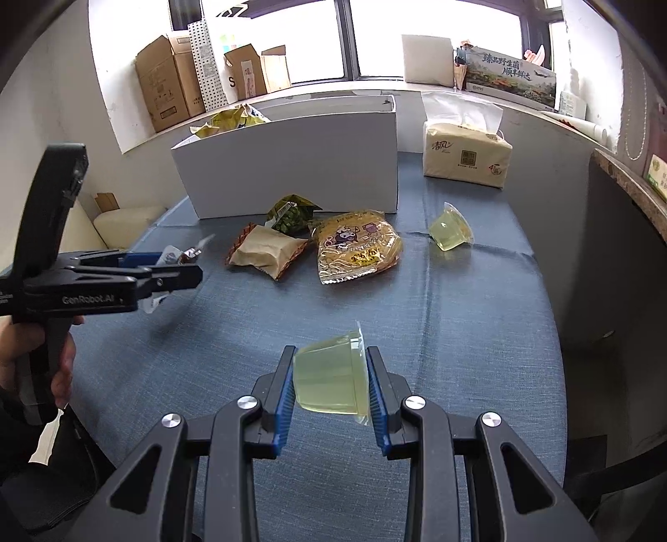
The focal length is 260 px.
Looking at pixel (330, 237) and the pale green jelly cup near (329, 382), what sits nearer the lens is the pale green jelly cup near (329, 382).
Straight-line distance, the pale green jelly cup near (329, 382) to pixel (267, 398): 2.7 cm.
The segment joining pixel (350, 195) and pixel (326, 172) has a length of 3.8 cm.
The distance from the camera to pixel (334, 392) is 9.5 cm.
Pixel (326, 172) sits 26.0 cm from the camera.
